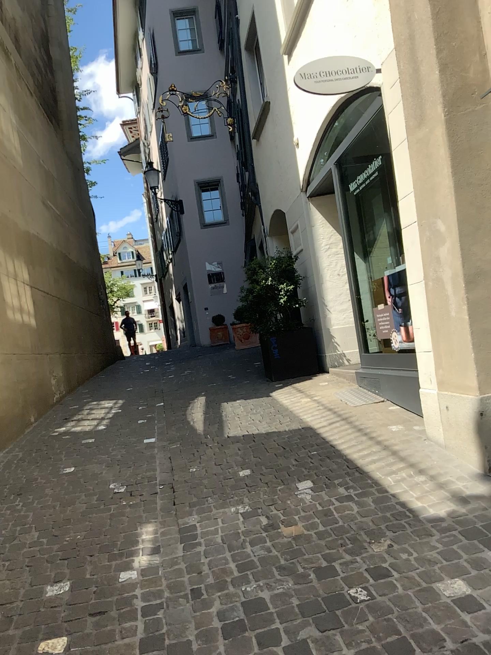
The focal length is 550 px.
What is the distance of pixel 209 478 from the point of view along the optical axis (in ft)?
12.4

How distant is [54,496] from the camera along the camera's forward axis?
375cm

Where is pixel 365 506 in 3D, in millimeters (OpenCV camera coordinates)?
(648, 983, 2973)

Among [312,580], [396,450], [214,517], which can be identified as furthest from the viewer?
[396,450]

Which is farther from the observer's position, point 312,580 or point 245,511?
point 245,511

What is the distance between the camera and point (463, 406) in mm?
3277

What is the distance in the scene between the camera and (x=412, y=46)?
3.47 meters

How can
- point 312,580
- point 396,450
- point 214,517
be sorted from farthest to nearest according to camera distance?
point 396,450 → point 214,517 → point 312,580

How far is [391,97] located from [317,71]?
26.3 inches

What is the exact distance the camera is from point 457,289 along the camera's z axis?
3.20 meters

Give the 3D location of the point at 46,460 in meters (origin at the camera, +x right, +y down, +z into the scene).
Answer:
(-1.67, 1.12, 4.56)

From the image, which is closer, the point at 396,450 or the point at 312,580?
the point at 312,580

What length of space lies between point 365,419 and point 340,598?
2.39 m

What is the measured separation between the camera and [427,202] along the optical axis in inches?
136

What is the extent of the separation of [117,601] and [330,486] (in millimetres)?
1414

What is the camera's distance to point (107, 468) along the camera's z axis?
4230 mm

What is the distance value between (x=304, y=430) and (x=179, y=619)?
2372 mm

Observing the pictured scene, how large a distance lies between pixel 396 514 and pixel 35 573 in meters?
1.85

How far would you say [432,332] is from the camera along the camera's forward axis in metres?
3.50

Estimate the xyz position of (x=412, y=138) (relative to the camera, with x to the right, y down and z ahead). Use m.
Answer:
(1.06, -1.20, 3.51)

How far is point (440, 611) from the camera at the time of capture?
2066 millimetres

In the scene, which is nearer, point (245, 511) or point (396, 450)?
point (245, 511)

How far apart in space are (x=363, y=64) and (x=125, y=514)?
3.57m
